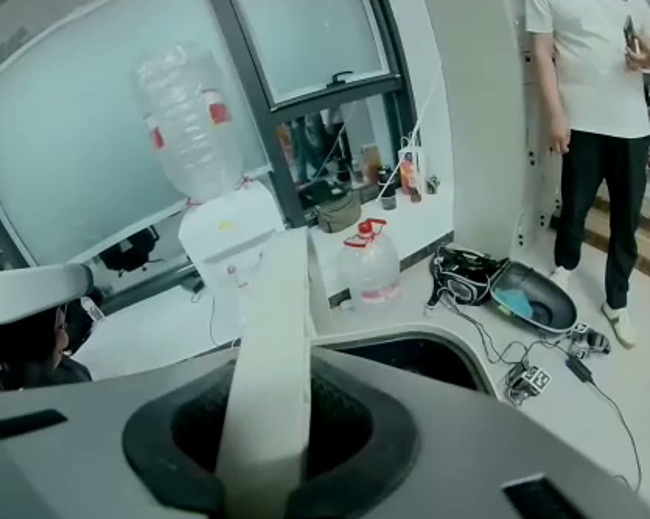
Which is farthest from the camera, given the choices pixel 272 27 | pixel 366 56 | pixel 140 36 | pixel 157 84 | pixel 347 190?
pixel 347 190

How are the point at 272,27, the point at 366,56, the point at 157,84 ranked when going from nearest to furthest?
the point at 157,84 < the point at 272,27 < the point at 366,56

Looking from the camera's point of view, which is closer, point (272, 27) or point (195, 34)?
point (195, 34)

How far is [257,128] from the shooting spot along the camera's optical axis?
102.6 cm

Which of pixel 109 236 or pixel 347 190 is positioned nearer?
pixel 109 236

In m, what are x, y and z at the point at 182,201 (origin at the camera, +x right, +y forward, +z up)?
(-0.744, 1.061, 0.300)

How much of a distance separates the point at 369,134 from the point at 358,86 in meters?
0.408

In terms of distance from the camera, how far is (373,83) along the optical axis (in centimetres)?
116.8

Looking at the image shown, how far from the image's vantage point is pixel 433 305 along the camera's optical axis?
1227 millimetres

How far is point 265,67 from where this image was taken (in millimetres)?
924

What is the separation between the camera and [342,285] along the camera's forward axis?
4.391 feet

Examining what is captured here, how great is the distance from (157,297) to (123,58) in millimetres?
1314

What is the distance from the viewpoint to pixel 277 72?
3.172 feet

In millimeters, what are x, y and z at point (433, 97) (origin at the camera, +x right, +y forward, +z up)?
(642, 1111, 874)

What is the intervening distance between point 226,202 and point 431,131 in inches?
49.85

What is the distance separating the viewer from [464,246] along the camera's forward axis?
5.007 feet

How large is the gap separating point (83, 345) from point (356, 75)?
2346mm

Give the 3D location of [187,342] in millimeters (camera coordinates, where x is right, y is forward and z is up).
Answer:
(-697, 1071, -456)

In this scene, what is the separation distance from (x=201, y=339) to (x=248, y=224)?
0.803 metres

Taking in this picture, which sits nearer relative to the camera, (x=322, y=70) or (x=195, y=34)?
(x=195, y=34)

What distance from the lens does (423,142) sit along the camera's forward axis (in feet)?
4.364

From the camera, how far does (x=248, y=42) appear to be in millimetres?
791

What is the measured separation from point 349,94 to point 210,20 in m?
0.833
